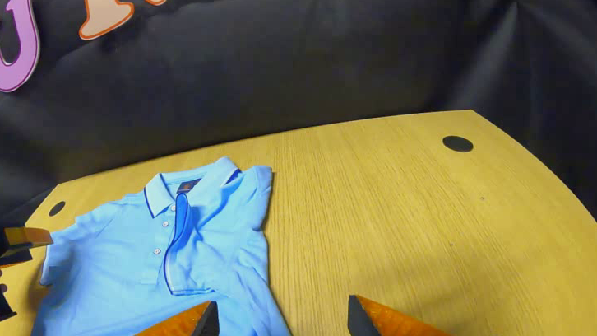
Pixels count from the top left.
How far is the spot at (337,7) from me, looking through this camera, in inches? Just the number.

14.5

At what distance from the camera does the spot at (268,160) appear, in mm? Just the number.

427

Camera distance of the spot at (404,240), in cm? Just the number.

25.3

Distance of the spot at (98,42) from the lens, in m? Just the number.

0.318

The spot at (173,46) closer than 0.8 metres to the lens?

Yes

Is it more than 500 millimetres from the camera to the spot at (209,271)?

No

